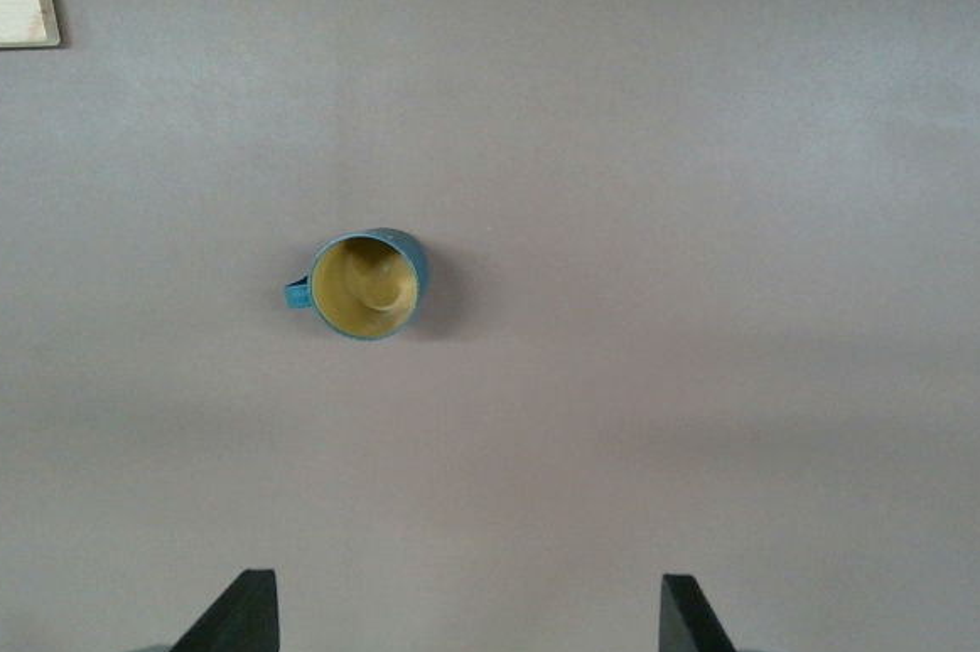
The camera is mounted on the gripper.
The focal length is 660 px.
the handle sideways distance from gripper (metres) = left 0.16
Up or down in image to aim the jaws at the handle = up
claw alignment to the cup (metres) = left 0.12, up 0.07
TCP to the cup along tool axis (metres) = 0.43
distance from camera to the handle (metres) = 0.51
